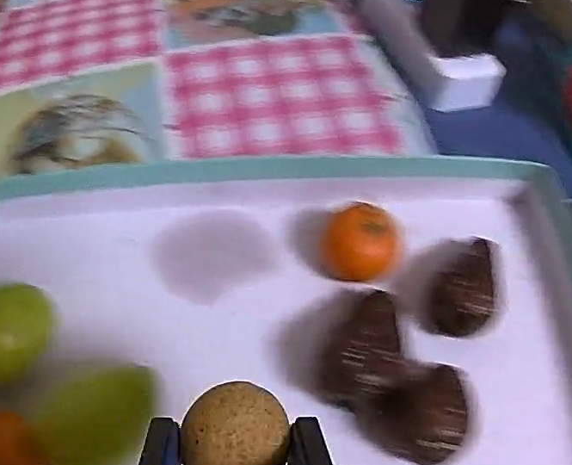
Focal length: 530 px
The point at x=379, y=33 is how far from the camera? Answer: It's roughly 0.341 m from the lens.
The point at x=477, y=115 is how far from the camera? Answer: It's roughly 0.309 m from the lens.
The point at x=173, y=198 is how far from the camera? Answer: It's roughly 0.248 m from the lens.
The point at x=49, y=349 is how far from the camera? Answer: It's roughly 0.207 m from the lens.
